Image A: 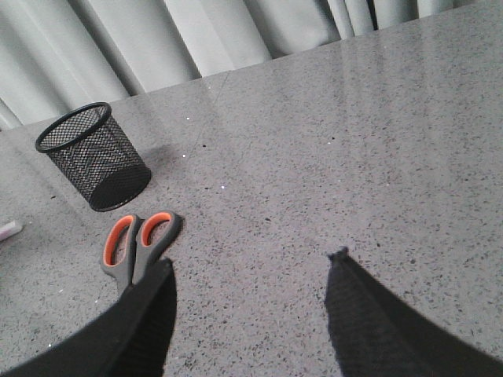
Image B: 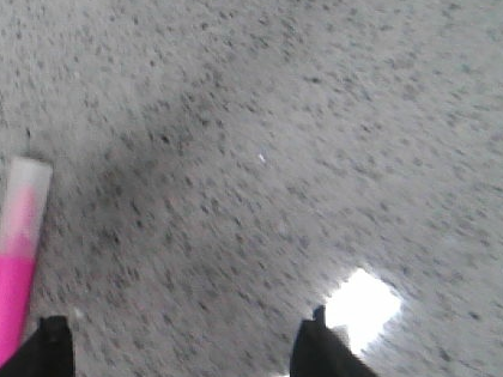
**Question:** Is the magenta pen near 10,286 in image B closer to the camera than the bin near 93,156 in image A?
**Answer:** yes

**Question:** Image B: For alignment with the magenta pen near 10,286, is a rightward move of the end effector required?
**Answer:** no

